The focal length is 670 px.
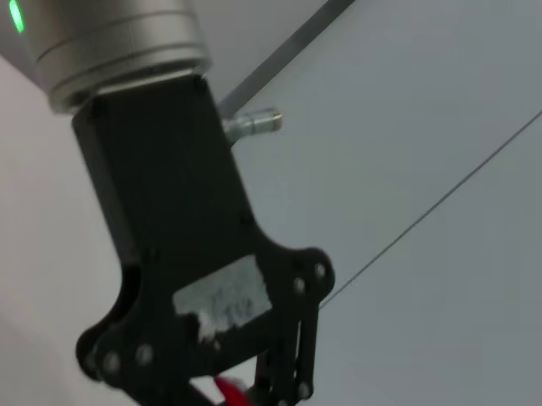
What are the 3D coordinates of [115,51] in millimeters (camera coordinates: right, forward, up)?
(-43, 188, 43)

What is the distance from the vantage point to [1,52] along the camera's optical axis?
2.118ft

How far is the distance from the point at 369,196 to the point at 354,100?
0.413ft

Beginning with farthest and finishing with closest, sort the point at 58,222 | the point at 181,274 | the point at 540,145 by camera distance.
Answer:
the point at 540,145 → the point at 58,222 → the point at 181,274

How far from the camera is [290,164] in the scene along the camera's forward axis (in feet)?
2.53

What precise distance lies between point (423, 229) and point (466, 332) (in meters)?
0.11

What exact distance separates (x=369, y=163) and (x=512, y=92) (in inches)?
6.36

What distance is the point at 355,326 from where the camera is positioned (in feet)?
2.19

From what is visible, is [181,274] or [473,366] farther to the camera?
[473,366]

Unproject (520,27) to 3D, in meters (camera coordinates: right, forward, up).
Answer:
(0.263, 0.708, 0.186)

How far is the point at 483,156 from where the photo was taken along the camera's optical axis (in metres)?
0.67

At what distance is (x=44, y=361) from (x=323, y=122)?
1.650 feet

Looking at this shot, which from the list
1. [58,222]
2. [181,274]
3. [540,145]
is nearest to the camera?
[181,274]

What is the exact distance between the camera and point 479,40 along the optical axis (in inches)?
28.60

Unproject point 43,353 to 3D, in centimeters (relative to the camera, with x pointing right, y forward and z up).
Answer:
(-11.3, 34.0, -7.5)

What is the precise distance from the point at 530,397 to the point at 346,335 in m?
0.17

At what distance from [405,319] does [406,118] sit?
22.0 cm

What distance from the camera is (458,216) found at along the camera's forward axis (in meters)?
0.66

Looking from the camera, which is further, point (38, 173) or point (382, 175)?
point (382, 175)

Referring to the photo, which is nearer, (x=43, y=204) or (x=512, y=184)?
(x=43, y=204)

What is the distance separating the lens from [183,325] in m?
0.20

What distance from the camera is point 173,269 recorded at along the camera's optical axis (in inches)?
7.69

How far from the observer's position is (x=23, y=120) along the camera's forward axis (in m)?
0.56
